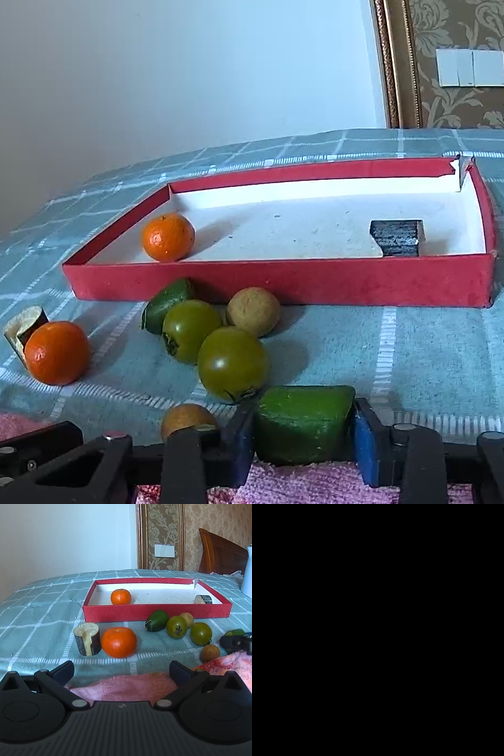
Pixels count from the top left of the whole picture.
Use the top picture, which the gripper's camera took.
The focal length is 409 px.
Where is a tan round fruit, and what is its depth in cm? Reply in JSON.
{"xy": [253, 310], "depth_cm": 21.8}
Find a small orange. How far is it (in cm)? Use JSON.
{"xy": [167, 236], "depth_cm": 30.4}
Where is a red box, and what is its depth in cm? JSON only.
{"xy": [286, 284], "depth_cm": 23.5}
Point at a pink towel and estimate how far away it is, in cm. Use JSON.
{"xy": [308, 499], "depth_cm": 12.5}
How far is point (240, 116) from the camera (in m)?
0.869
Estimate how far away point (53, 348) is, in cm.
20.5
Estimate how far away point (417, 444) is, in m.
0.084
